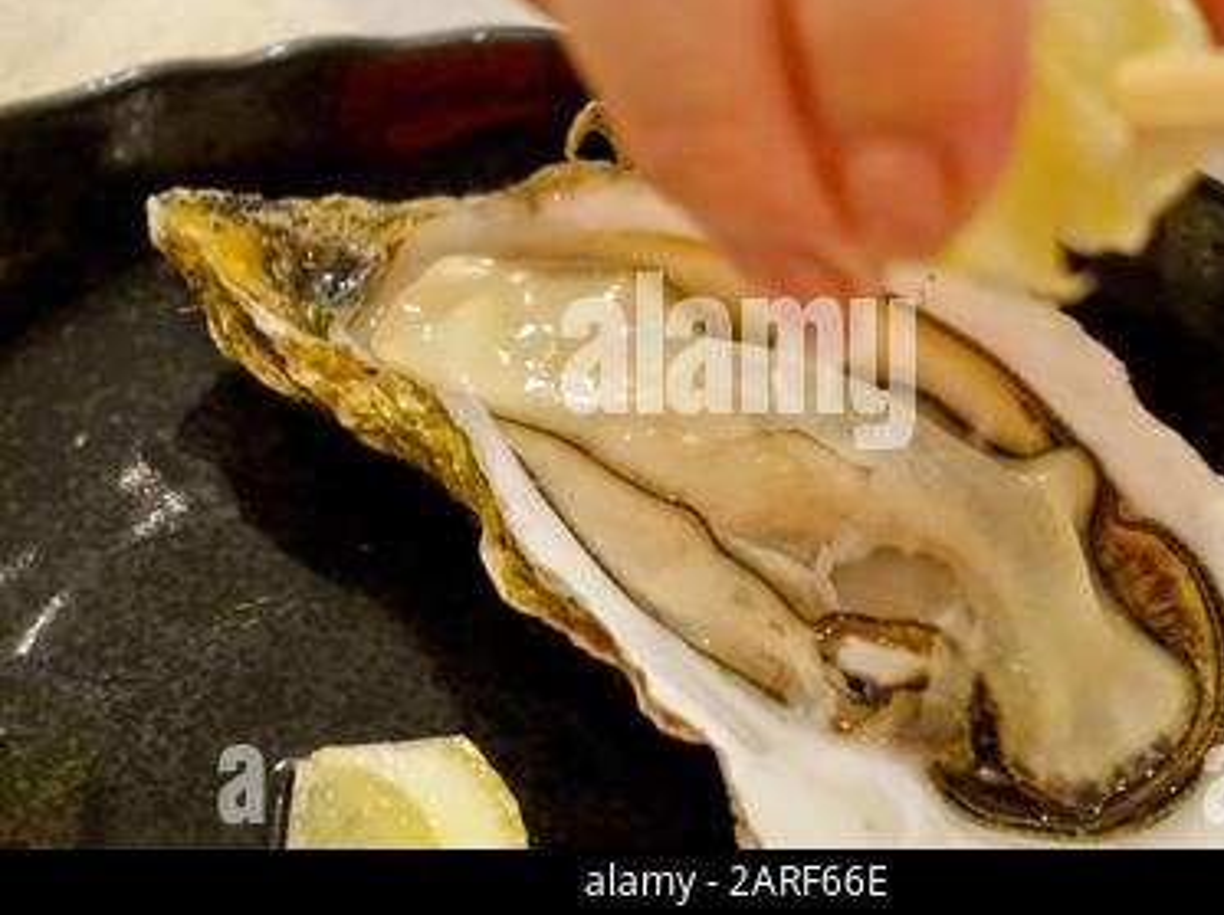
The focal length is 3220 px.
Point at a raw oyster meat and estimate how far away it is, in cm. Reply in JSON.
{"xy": [822, 546], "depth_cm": 29.6}
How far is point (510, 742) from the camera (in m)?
0.289
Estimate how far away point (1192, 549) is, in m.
0.291
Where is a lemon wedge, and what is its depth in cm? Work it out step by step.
Location: (401, 798)
Edges: (293, 798), (516, 801)
Span in the image = sqrt((516 - 293)^2 + (801 - 798)^2) = 223 px
Actual span: about 1.9 cm
Distance = focal length * actual span / span in the image = 3220 * 1.9 / 223 = 27.4 cm
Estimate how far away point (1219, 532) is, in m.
0.291
